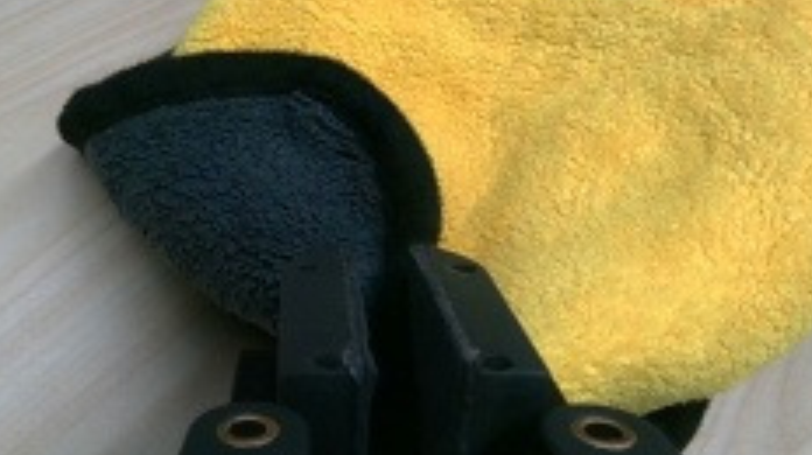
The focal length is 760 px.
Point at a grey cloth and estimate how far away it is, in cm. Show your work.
Pixel: (243, 173)
Edges: (149, 240), (376, 168)
Span in pixels = √((376 - 149)² + (240 - 168)²) = 238 px
True span ≈ 4.7 cm
Depth = focal length × true span / span in pixels = 760 × 4.7 / 238 = 15.0 cm
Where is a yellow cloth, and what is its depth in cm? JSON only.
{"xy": [670, 113], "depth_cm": 16.6}
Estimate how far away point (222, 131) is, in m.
0.154
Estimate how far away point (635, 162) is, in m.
0.159
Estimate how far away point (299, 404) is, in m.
0.078
